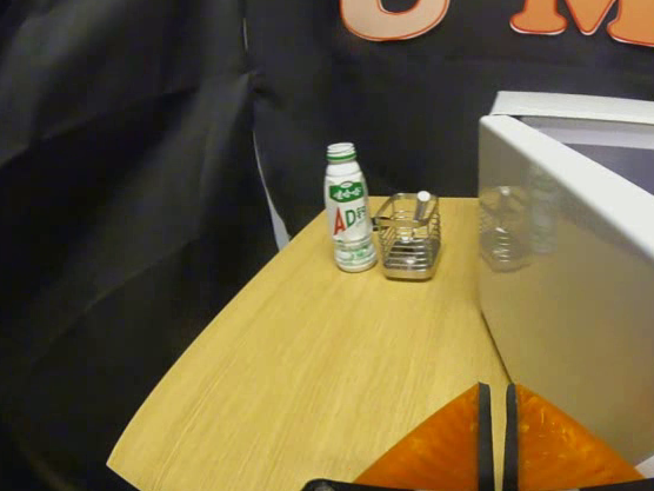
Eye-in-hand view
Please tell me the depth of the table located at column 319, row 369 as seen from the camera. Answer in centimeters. 37.8 cm
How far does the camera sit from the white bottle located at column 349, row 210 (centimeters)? 50.0 cm
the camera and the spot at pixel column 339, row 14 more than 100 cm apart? no
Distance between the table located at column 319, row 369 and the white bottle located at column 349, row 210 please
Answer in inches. 9.1 in
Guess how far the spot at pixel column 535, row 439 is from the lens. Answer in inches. 3.6 in
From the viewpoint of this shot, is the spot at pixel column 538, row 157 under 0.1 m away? no
